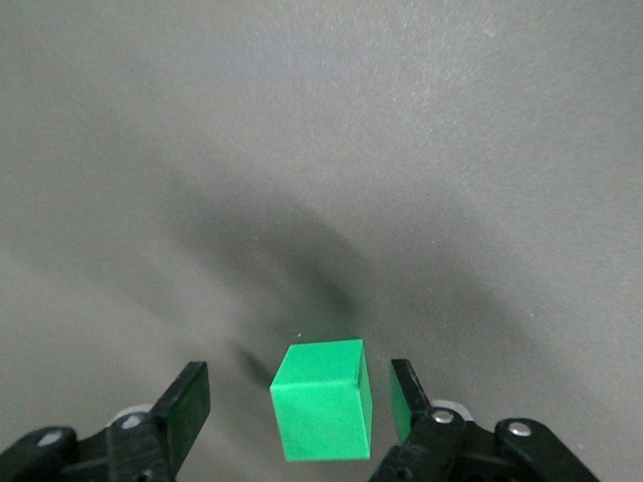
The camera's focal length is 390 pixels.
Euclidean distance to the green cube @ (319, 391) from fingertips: 25 mm
